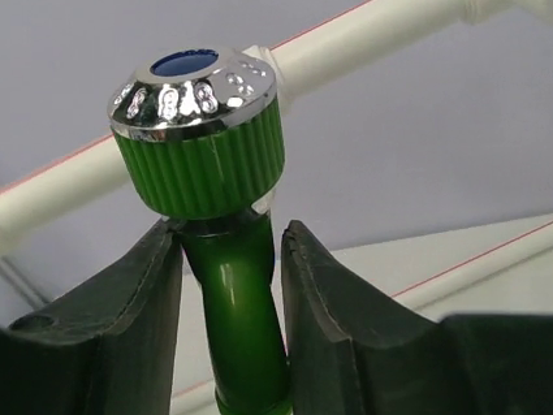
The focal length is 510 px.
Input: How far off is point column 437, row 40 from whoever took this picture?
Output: ~20 in
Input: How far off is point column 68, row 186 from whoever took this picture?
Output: ~9 in
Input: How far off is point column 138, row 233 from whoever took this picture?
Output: ~31 in
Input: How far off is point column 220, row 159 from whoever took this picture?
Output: ~4 in
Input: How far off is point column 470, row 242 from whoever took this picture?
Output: ~25 in
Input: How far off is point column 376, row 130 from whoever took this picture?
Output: ~23 in
